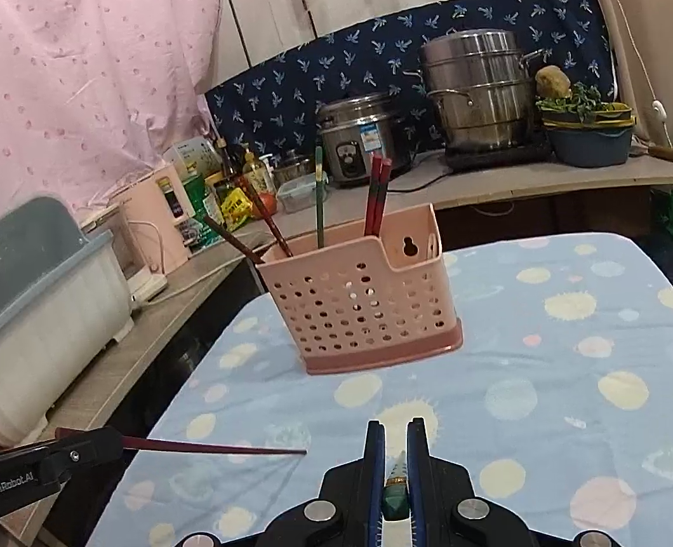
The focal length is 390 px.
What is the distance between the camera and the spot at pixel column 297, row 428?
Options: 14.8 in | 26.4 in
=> 14.8 in
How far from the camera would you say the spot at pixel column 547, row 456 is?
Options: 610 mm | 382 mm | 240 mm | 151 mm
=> 240 mm
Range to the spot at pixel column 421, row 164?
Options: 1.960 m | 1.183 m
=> 1.183 m
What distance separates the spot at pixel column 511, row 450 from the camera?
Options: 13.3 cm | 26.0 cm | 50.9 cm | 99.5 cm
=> 26.0 cm
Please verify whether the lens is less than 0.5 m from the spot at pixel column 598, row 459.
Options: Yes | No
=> Yes
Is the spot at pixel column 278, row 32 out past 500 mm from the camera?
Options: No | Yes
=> Yes
